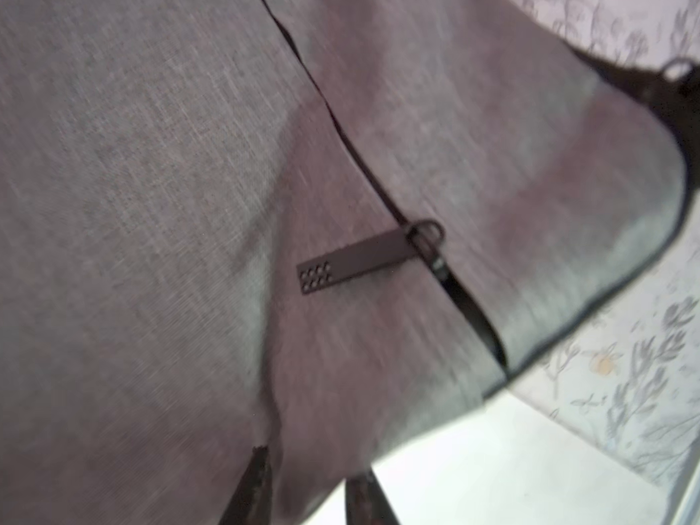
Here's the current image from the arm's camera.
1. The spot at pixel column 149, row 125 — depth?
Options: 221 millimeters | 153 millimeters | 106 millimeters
106 millimeters
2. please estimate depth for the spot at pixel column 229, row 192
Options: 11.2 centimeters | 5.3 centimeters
11.2 centimeters
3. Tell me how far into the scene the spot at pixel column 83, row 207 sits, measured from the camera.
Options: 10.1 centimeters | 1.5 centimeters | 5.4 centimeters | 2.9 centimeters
10.1 centimeters
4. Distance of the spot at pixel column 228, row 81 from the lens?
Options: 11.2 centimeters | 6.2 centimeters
11.2 centimeters
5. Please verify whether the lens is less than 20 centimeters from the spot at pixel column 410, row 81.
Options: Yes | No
Yes
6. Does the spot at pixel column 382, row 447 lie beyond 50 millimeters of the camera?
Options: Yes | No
Yes
